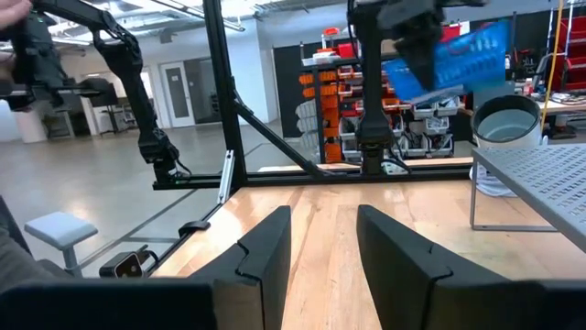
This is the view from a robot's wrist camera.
Give the horizontal offset in the image from the fingertips to the blue basket at (471, 55). Tell me briefly.
8.3 in to the right, more or less.
How much farther forward along the gripper's axis is the blue basket at (471, 55) than the fingertips? Tell me briefly.
11.8 in.
To aim straight at the blue basket at (471, 55), how far up or down in the end effector's frame should the gripper travel? Tell me briefly.
A correction of 2.2 in up.
